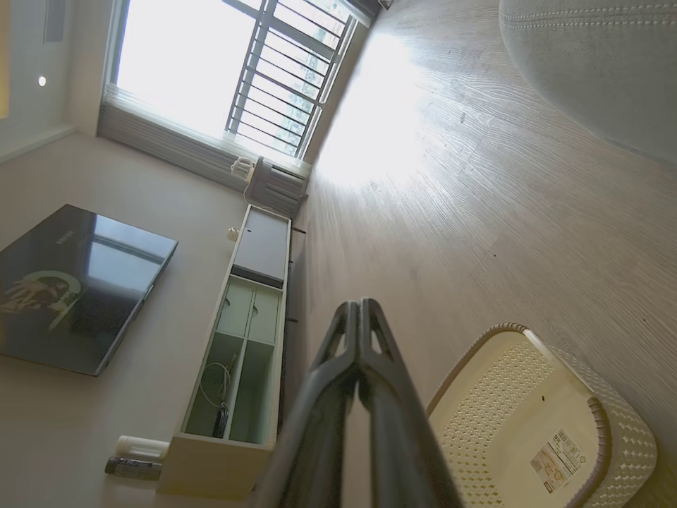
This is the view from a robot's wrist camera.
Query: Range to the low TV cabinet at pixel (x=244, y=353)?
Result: 1.62 m.
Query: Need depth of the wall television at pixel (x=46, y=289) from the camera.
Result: 1.71 m.
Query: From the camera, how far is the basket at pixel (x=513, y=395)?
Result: 0.50 m.
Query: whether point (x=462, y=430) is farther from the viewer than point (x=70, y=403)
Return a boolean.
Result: False
